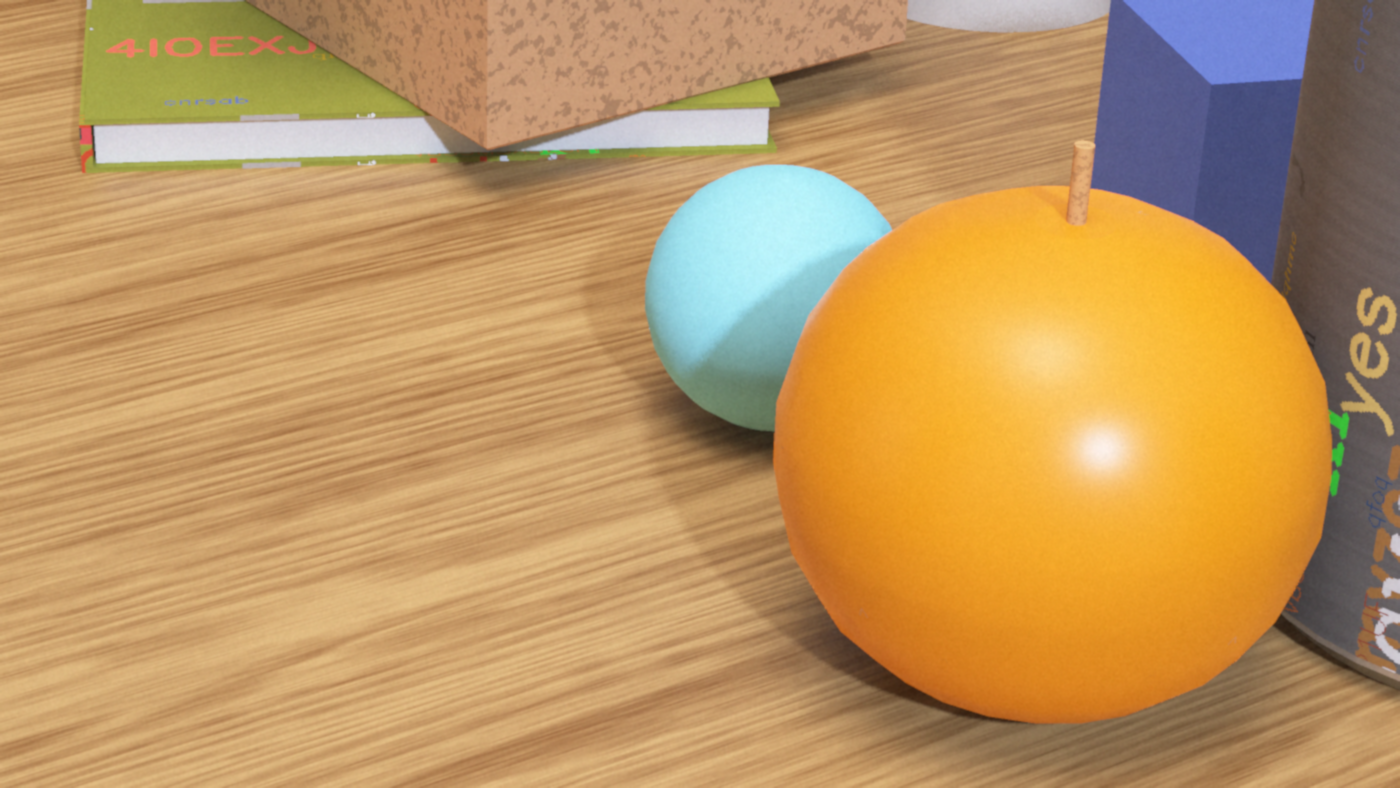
The ball at <750, 281> sits 40.9 centimeters from the camera.
Taking depth into account, the ball at <750, 281> and pixel <1103, 138> are 11.1 centimeters apart.
Along the camera's viewing axis, pixel <1103, 138> is 49.6 centimeters out.
Seen from the camera, of pixel <713, 46> and pixel <1318, 390> the further one is pixel <713, 46>.
